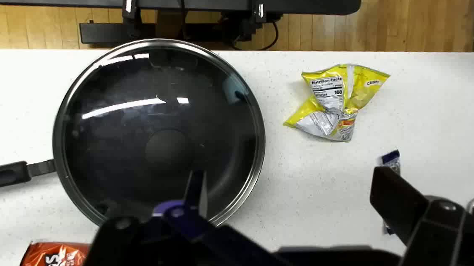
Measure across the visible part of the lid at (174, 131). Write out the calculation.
True size ~ 27.9 cm
Endpoints: (53, 131), (265, 131)
Apparent size = 265 - 53 = 212 px
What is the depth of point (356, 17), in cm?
146.0
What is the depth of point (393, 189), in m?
0.136
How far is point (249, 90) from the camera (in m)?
0.431
